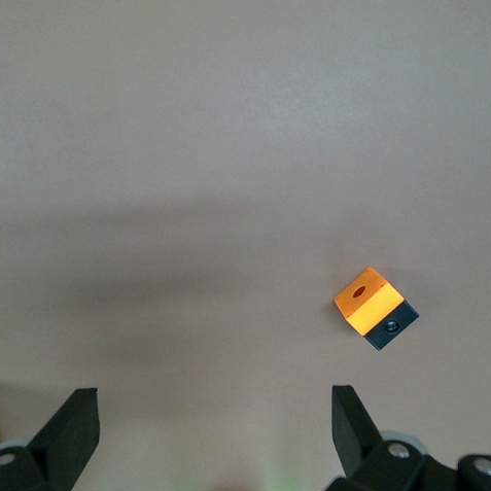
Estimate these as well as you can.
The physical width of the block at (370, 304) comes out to 3.6 inches.
